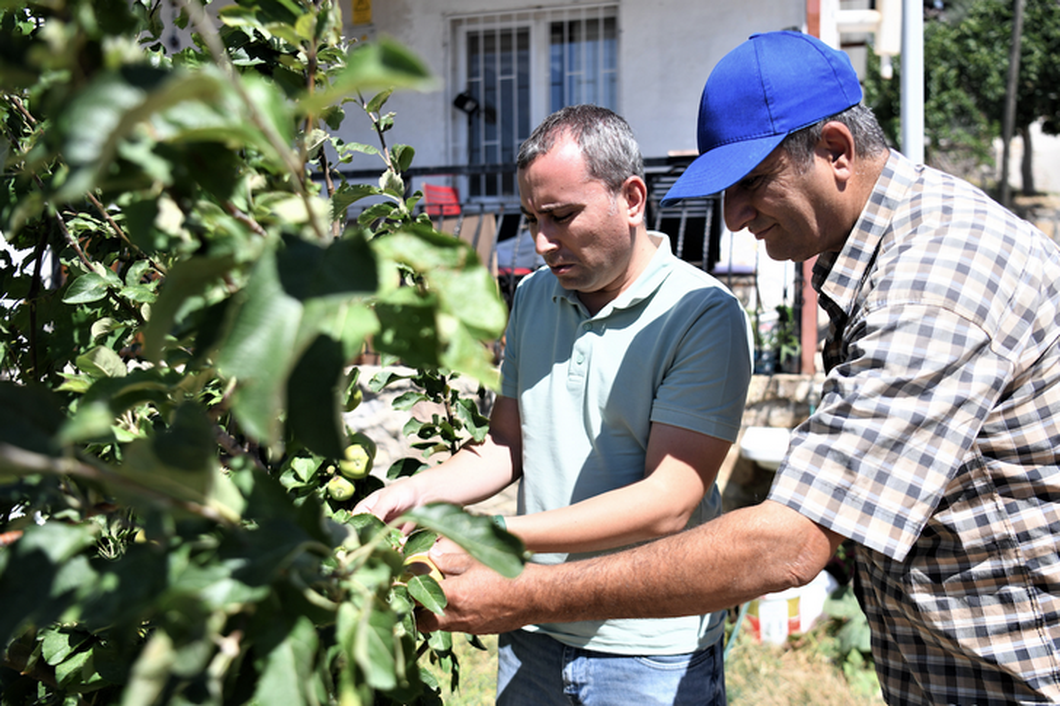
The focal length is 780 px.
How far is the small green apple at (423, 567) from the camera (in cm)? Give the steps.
Edge pixels: (402, 576), (443, 576)
True span ≈ 6.1 cm
Span in the image = 443 − 402 = 41 px
Depth = focal length × true span ÷ span in the image = 780 × 6.1 ÷ 41 = 116.0 cm
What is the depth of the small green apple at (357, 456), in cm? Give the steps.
Edge pixels: (366, 435), (348, 478)
True span ≈ 9.2 cm
Span in the image = √((366 − 348)² + (478 − 435)²) = 47 px
Depth = focal length × true span ÷ span in the image = 780 × 9.2 ÷ 47 = 152.7 cm
